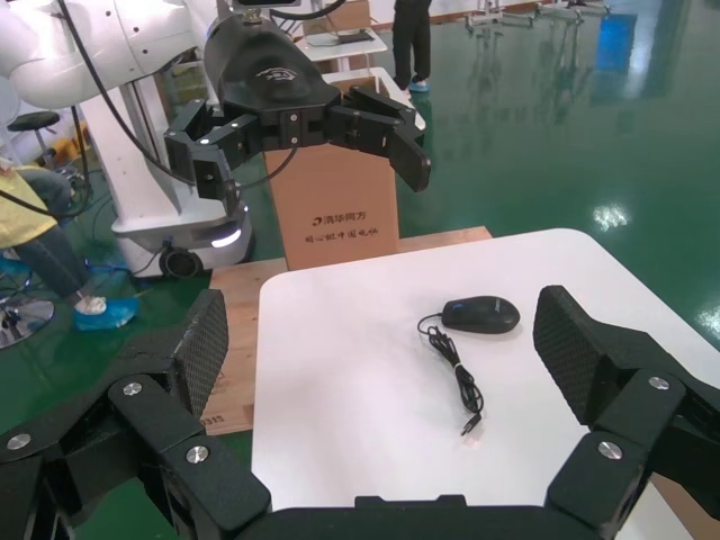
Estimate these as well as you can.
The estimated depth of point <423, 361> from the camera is 0.626 metres.
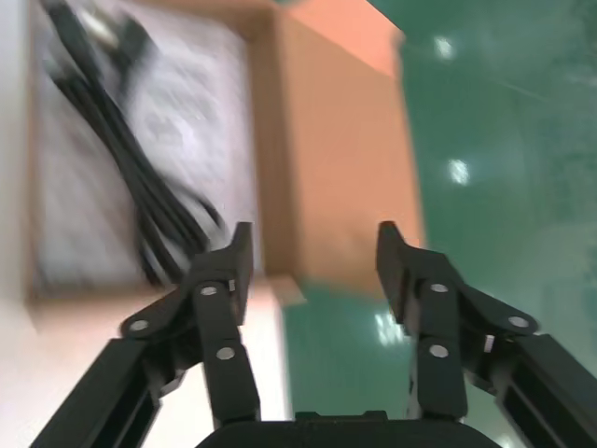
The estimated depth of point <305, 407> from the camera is 0.364 metres.
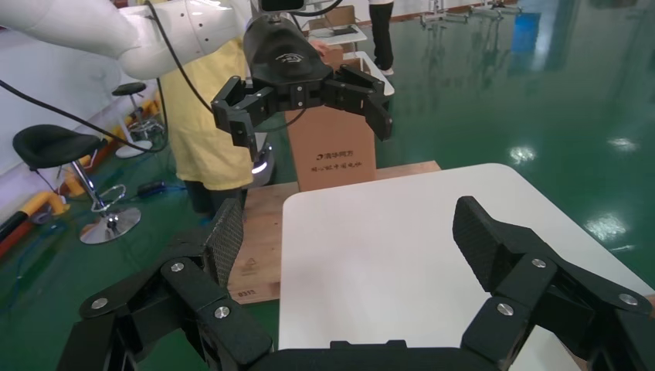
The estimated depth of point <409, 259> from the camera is 0.606 metres.
